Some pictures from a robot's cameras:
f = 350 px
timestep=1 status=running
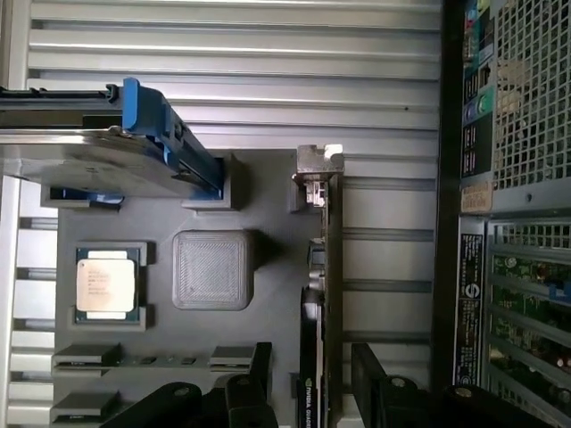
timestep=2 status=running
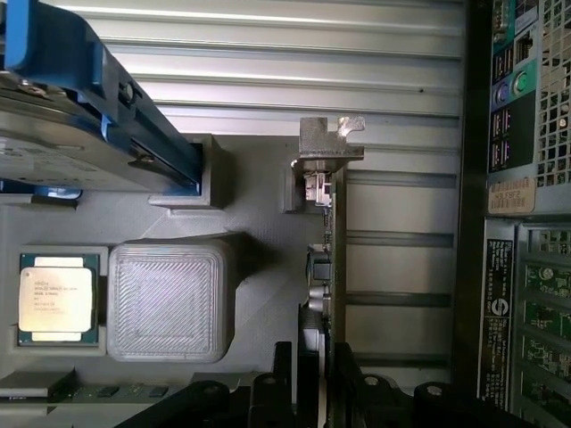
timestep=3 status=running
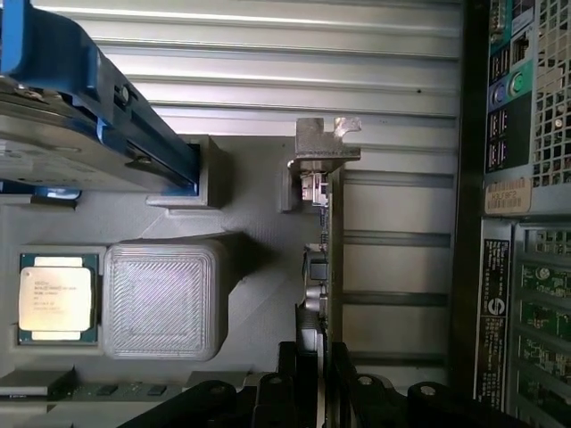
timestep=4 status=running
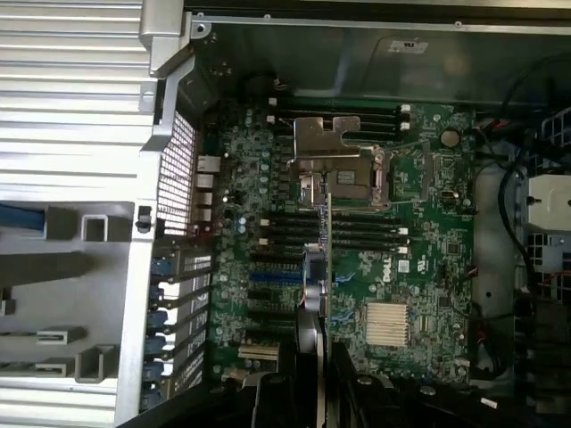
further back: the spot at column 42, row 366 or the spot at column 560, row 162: spot at column 42, row 366
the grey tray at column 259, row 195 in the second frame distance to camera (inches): 8.8
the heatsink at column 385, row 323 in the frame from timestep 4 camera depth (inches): 14.7
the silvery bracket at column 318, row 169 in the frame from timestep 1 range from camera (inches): 5.8
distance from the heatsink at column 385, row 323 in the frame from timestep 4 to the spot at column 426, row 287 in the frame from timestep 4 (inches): 2.4
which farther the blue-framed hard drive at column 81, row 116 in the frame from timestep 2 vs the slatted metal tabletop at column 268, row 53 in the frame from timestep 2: slatted metal tabletop
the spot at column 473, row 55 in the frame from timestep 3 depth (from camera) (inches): 8.4
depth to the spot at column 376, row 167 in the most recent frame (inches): 15.4
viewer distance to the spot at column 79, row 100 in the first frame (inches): 4.6
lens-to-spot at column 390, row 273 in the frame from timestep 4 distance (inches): 15.2
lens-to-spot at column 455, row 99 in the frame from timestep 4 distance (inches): 15.1
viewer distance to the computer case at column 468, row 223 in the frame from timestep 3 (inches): 8.3
